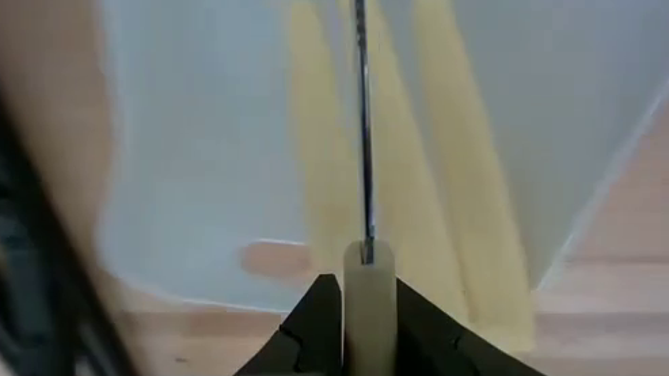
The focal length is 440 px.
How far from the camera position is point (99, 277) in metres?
0.260

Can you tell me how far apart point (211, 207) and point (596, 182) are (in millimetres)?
192

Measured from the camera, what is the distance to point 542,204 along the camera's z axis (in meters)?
0.224

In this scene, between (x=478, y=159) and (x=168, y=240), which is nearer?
(x=478, y=159)

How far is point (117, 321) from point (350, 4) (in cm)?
25.0

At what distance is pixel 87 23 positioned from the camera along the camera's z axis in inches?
6.86

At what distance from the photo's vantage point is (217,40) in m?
0.178

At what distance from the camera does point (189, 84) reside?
19.0cm

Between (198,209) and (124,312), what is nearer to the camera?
(198,209)

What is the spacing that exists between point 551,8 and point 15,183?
240mm

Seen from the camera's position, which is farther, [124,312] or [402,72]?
[124,312]

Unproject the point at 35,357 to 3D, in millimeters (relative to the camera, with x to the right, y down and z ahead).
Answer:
(-162, 92, 225)

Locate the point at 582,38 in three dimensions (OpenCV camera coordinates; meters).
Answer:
(0.096, -0.057, 0.176)

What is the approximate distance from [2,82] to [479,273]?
0.257 meters

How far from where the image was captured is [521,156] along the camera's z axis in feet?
0.681

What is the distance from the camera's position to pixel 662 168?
21.0 centimetres

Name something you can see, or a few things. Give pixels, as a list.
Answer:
- cream-handled knife (367, 114)

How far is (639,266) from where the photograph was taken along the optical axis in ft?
0.814
